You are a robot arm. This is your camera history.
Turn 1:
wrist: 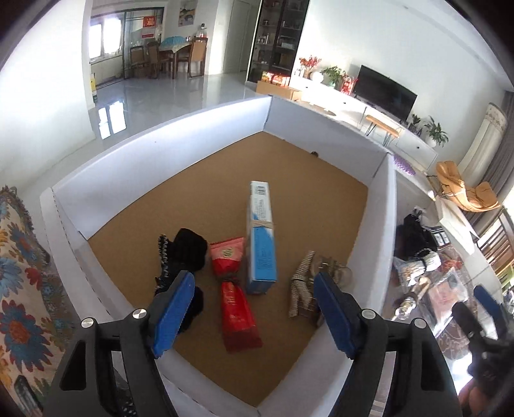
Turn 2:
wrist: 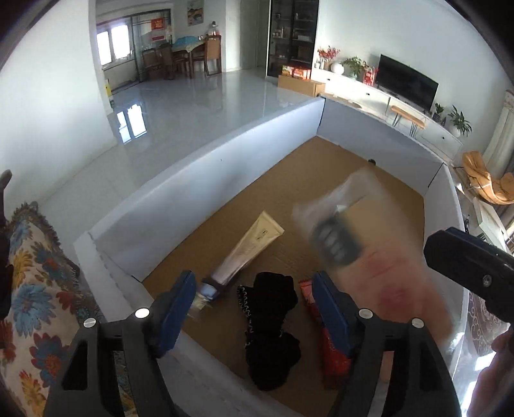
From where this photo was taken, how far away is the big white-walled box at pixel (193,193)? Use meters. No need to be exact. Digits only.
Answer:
0.21
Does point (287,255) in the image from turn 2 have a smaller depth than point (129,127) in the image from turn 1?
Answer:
yes
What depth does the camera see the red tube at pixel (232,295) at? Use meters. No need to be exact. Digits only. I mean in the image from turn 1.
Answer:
0.17
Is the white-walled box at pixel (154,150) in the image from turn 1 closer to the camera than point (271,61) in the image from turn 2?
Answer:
yes
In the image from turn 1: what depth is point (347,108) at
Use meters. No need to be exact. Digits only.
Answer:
2.15
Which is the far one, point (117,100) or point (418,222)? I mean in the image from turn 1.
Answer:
point (117,100)
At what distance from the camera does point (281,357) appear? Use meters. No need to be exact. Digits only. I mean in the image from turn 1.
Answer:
0.16
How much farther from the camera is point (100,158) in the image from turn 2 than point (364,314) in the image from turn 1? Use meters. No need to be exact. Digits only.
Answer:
1.30
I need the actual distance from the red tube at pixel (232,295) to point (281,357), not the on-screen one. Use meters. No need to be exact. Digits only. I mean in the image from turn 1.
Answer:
0.08
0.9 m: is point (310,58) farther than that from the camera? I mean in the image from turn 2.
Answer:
yes
